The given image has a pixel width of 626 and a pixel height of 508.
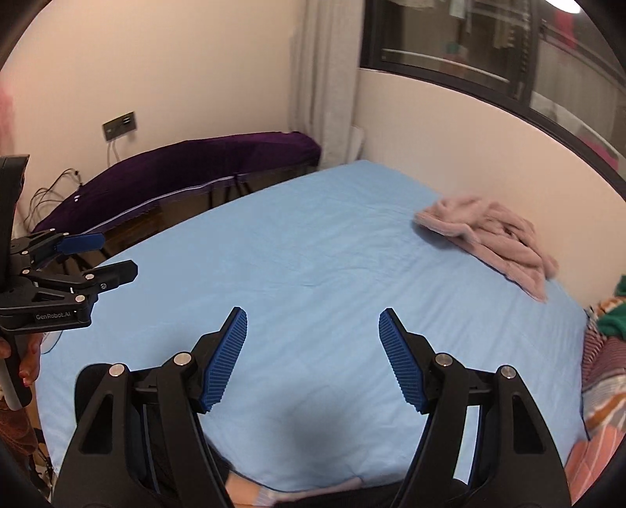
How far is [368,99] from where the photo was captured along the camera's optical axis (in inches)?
39.87

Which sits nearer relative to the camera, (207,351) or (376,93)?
(207,351)

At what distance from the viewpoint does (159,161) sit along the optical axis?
781mm

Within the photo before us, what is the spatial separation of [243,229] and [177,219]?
734 millimetres

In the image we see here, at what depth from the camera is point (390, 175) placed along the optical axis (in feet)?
3.44

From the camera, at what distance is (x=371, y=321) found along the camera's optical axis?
0.51m

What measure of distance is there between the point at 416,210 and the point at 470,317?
0.47 meters

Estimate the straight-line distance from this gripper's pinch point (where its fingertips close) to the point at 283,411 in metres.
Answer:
0.35

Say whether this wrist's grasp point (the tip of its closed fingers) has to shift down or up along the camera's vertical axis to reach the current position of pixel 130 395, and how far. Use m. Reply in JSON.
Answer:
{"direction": "down", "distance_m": 0.017}

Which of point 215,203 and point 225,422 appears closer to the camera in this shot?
point 225,422

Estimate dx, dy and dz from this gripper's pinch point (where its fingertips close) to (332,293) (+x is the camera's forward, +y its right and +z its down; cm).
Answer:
(43.1, 4.4, 6.4)

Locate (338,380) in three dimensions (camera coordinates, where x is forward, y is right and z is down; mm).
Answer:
(410, 48, 248)

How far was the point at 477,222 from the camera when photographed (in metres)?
0.63

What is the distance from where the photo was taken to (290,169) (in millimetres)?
1144

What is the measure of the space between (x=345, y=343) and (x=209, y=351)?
0.43 meters

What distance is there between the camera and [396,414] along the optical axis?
1.160 ft

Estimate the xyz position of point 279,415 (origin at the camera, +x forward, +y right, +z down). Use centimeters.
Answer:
(35.6, -6.1, 29.8)

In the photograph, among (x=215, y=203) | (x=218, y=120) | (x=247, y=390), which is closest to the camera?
(x=247, y=390)

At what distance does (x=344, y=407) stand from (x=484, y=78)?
124.1cm

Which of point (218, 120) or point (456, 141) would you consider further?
point (218, 120)

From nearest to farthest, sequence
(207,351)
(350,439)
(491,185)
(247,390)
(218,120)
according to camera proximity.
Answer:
(207,351)
(350,439)
(247,390)
(491,185)
(218,120)

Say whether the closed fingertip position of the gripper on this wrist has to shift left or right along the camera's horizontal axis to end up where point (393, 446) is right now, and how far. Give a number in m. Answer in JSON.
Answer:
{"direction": "right", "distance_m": 0.143}

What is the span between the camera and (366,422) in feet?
1.14

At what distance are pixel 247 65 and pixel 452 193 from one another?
1196 mm

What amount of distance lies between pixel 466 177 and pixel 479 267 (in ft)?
1.40

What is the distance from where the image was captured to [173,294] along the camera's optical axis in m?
0.53

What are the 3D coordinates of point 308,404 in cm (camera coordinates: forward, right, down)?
(37.4, -0.9, 28.1)
